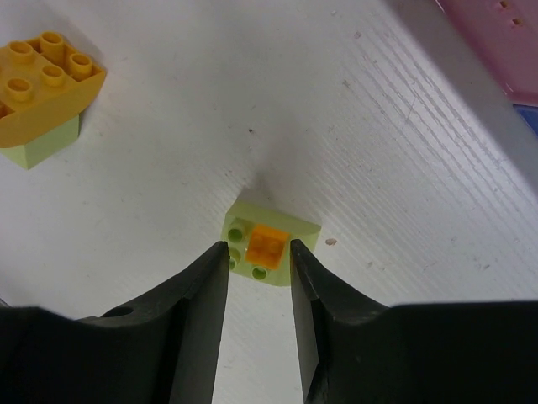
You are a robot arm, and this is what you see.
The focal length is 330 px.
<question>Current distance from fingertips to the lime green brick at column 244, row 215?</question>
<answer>Roughly 20 mm.</answer>
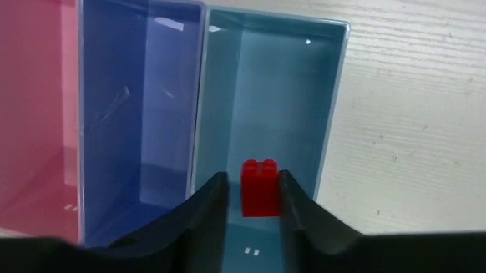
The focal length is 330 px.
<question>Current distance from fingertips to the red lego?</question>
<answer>Roughly 10 mm.</answer>
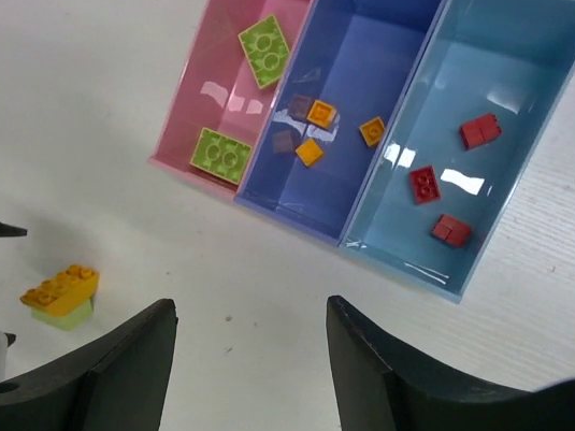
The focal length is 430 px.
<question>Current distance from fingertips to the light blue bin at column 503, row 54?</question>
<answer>Roughly 259 mm.</answer>
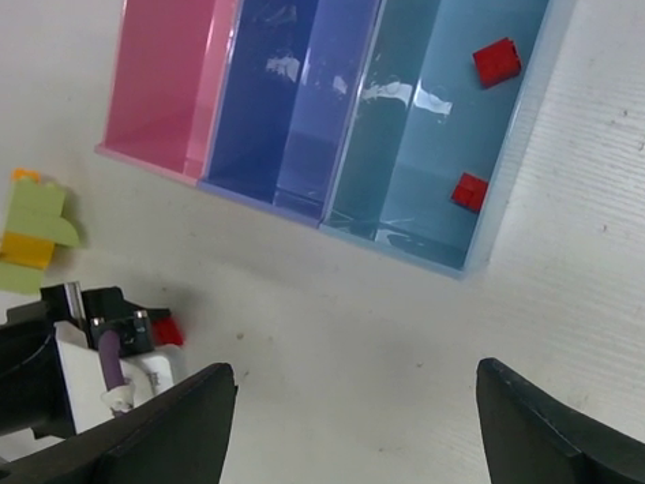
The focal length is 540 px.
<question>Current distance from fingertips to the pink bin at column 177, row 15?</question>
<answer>Roughly 281 mm.</answer>
